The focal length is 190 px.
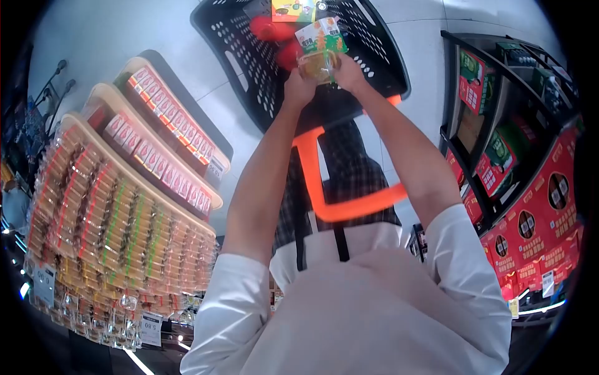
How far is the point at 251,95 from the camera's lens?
465 millimetres

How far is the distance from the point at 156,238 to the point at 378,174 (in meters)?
0.844

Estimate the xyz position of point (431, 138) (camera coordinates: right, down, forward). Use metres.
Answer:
(1.082, -0.301, 1.217)

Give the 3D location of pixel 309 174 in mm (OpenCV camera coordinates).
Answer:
(33, -6, 430)

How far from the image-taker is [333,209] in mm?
376

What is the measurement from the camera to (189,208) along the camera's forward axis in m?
0.847

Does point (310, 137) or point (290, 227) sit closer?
point (310, 137)

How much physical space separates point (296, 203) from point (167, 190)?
0.608 metres

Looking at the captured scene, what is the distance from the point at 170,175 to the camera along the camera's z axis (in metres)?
0.770

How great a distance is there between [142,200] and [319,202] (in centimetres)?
69.2

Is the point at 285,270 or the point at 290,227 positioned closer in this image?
the point at 285,270

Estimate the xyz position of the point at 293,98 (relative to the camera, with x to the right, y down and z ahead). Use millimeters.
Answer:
(-2, -155, 363)

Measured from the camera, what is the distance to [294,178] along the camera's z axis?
0.601 meters

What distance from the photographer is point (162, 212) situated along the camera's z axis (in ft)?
2.210

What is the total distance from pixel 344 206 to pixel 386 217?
16.1 centimetres

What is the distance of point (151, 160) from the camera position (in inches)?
26.46

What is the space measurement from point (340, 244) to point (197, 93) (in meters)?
1.084

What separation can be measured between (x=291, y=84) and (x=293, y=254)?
410mm

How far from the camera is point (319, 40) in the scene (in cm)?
47.9

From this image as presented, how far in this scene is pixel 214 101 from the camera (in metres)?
1.018
